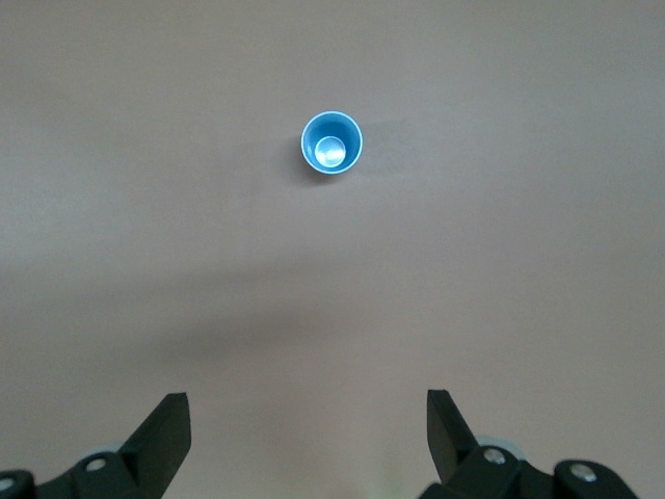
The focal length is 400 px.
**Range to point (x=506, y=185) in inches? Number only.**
25.0

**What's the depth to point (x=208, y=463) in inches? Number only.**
27.1

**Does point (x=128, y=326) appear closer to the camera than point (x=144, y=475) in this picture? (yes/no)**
no

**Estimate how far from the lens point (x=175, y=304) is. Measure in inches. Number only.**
25.6

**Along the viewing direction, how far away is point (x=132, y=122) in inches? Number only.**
24.1

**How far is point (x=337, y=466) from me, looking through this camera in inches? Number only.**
27.3

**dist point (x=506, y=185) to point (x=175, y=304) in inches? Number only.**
22.2

